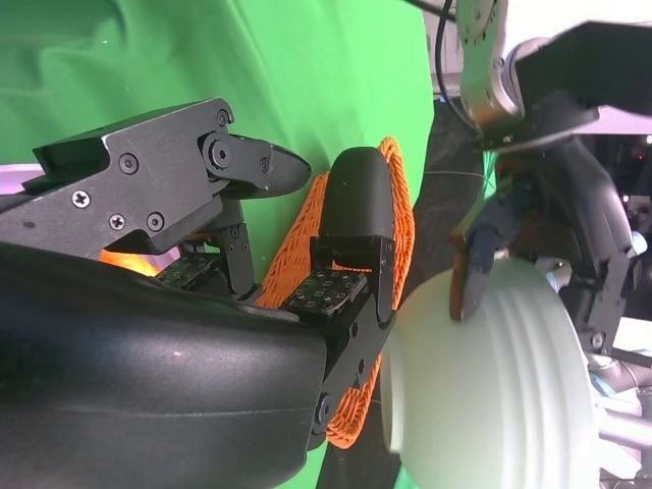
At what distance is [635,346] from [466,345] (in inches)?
72.54

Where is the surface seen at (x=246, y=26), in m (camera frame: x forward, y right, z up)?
(0.319, -0.069, 0.176)

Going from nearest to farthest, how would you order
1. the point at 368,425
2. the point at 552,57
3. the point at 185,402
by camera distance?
the point at 185,402 < the point at 552,57 < the point at 368,425

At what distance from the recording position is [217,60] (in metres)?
0.295

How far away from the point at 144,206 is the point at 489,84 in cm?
22.0

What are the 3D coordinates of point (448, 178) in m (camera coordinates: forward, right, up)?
(1.124, 0.335, 0.184)

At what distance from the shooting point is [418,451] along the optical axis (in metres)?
0.257

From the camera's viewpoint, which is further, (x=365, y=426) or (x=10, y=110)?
(x=365, y=426)

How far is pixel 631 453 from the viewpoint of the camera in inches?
53.49

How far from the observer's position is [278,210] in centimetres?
38.4

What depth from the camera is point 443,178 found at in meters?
1.128

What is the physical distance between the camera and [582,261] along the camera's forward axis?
0.235 metres

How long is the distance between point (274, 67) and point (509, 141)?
0.722ft

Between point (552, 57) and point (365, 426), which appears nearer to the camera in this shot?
point (552, 57)

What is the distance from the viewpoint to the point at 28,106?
18.7cm

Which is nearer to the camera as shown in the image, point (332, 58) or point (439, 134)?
point (332, 58)

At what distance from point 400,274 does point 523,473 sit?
1.007 feet

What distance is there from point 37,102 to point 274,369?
0.631 ft

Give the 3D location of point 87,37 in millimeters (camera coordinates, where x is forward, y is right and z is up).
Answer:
(207, -129, 109)

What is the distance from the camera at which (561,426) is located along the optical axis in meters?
0.206

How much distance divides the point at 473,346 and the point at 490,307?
27 millimetres

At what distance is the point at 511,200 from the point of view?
0.802ft

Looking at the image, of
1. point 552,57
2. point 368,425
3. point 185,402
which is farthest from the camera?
point 368,425
